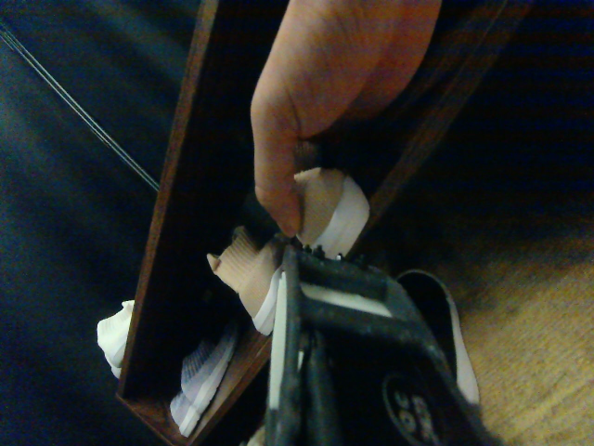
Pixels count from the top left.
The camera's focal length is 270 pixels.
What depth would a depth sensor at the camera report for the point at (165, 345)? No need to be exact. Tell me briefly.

Approximately 14 in.

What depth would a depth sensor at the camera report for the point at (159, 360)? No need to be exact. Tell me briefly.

Approximately 14 in.

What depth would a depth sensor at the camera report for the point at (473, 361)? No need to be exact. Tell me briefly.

Approximately 6 in.

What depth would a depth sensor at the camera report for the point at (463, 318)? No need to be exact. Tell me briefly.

Approximately 7 in.

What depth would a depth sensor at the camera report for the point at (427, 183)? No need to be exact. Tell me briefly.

Approximately 12 in.

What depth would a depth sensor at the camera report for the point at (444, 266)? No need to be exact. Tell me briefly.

Approximately 9 in.

